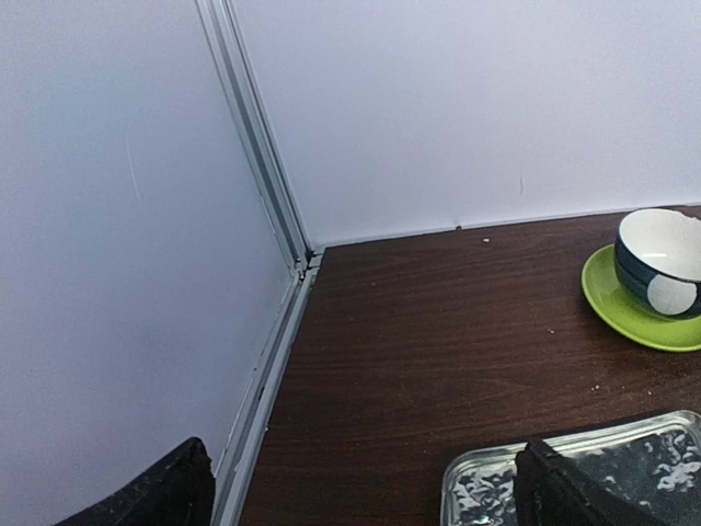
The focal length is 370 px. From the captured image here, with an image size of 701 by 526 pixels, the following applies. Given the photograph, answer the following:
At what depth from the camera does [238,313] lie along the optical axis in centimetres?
36.3

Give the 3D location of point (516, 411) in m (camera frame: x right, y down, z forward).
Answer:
(0.111, 0.097, 0.233)

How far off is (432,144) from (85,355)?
41.1cm

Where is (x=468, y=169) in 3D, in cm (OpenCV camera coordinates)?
(13.6, -13.1, 43.7)

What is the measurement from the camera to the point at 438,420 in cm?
24.5

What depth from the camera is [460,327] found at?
1.036 feet

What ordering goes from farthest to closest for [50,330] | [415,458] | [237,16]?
[237,16] → [415,458] → [50,330]

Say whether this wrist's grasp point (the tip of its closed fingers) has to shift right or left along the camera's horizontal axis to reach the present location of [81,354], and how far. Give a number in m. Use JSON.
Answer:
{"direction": "left", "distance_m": 0.166}

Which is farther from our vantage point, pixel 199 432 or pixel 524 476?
pixel 199 432

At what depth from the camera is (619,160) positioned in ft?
1.282

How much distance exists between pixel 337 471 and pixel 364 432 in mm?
36

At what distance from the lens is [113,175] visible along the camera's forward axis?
215mm

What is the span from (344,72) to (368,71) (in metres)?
0.028

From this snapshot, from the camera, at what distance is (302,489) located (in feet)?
0.723

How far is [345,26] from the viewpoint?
1.177 feet

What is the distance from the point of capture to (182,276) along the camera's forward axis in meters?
0.286

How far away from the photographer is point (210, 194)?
0.345 metres

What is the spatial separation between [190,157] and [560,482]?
0.358 metres

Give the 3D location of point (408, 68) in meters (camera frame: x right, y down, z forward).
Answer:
(0.056, -0.237, 0.379)

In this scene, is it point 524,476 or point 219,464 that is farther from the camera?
point 219,464

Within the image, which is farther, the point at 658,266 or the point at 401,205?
the point at 401,205

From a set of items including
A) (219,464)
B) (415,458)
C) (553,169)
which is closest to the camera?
(415,458)

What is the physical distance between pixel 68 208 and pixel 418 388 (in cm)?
27.6

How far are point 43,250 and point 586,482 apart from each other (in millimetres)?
255

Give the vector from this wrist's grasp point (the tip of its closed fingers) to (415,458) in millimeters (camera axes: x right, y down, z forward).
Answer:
(36, 70, 130)

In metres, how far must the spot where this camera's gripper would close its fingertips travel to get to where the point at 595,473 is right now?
0.182

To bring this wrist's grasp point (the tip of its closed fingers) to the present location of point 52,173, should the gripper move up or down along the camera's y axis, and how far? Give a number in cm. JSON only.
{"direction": "up", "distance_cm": 11.3}
